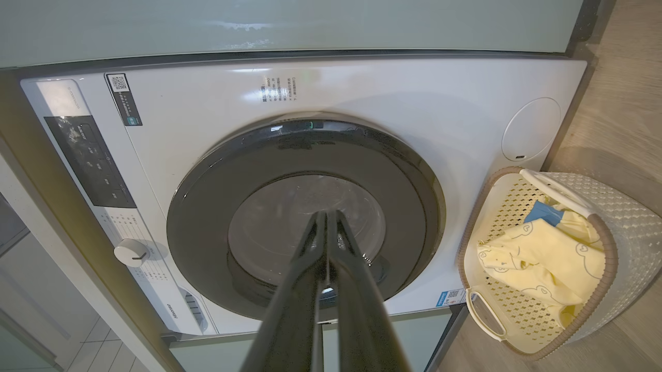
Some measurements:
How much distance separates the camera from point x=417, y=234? approximately 18.1 in
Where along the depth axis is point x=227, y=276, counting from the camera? approximately 19.0 in
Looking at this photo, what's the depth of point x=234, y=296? approximately 19.8 in
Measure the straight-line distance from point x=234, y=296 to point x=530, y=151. approximately 24.7 in
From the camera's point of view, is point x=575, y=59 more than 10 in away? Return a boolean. true
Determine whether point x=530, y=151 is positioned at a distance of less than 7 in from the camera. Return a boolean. false
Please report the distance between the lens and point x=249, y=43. approximately 11.8 in
